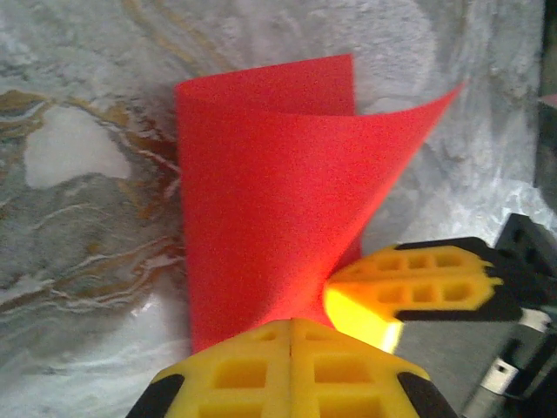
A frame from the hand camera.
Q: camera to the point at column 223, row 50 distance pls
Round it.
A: Approx. 10 cm
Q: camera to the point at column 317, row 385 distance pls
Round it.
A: Approx. 6 cm
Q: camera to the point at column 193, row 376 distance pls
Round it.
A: Approx. 6 cm
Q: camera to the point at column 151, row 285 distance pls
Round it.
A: Approx. 10 cm
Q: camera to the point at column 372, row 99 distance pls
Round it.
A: Approx. 15 cm
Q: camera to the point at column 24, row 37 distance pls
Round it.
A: Approx. 7 cm
